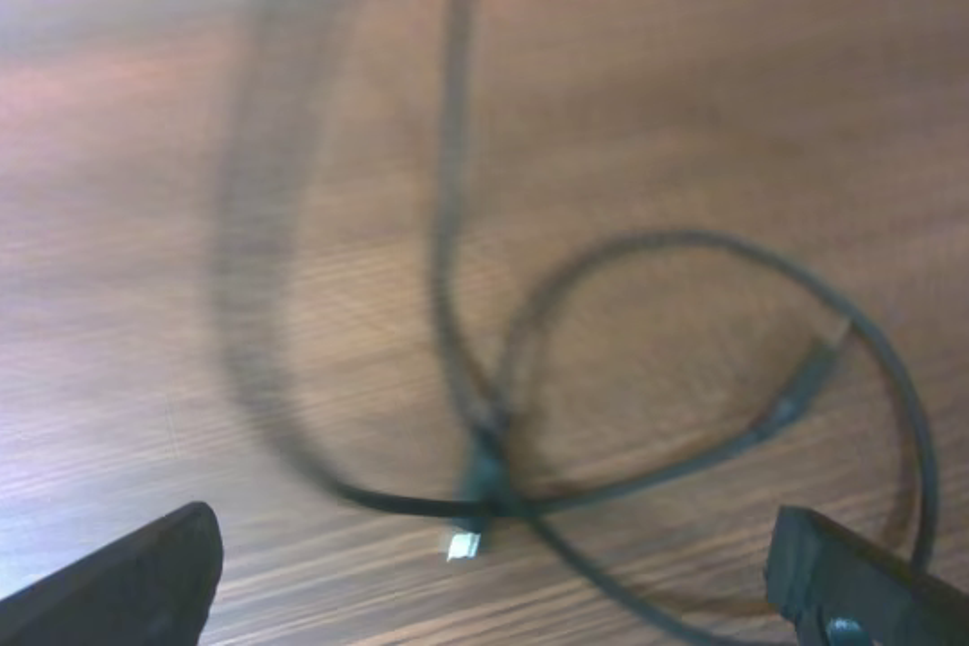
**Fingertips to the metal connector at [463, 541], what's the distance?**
From the end effector fingertips to the metal connector at [463, 541] it is 2.9 inches.

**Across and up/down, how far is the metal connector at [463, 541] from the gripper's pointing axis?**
The in-plane displacement from the gripper axis to the metal connector at [463, 541] amounts to 0.4 inches left and 2.0 inches down.

